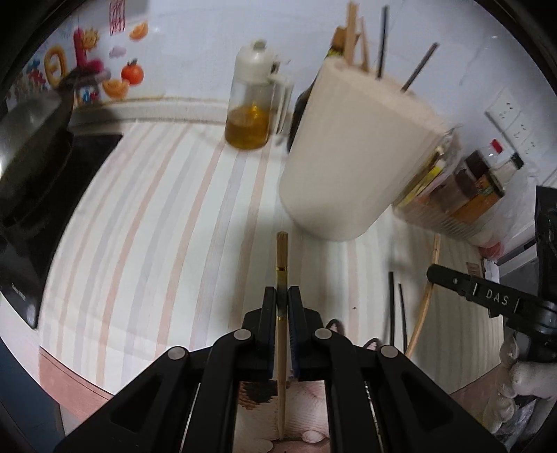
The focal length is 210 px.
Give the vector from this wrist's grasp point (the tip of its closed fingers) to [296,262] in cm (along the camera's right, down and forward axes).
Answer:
(2.1, -0.3, 12.5)

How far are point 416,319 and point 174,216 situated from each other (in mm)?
370

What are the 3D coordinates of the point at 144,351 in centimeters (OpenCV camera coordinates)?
(-14.4, 12.3, 16.9)

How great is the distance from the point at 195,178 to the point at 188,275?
13.9 cm

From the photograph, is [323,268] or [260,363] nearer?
[260,363]

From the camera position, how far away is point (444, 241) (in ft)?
1.103

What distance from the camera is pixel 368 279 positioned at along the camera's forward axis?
0.264 meters

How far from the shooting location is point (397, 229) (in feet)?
1.043

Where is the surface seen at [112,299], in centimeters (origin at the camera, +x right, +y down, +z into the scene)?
(-19.4, 7.3, 18.3)

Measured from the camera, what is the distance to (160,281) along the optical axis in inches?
8.20

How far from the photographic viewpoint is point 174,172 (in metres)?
0.276

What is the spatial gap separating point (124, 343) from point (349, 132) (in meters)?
0.301

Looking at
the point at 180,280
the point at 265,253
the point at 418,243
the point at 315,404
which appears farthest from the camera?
the point at 418,243

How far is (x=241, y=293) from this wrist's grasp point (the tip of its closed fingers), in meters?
0.106

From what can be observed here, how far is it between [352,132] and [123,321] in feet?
0.956

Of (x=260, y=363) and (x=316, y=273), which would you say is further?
(x=316, y=273)

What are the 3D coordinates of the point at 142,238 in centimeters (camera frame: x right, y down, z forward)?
(-16.8, 0.3, 22.4)

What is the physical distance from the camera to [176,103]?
0.990 feet

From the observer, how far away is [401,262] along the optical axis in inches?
11.38

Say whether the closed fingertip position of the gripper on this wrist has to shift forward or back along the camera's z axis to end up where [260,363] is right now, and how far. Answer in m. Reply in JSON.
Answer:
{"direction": "back", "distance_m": 0.063}

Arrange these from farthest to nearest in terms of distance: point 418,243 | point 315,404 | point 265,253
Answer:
point 418,243 > point 265,253 > point 315,404

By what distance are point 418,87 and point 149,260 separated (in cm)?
45.5

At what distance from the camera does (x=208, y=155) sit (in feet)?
0.994

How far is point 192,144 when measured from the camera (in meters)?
0.307

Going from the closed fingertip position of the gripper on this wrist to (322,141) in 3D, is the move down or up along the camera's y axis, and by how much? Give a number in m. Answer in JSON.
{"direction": "up", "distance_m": 0.116}

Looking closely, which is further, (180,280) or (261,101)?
(261,101)

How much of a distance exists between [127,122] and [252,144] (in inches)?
11.19
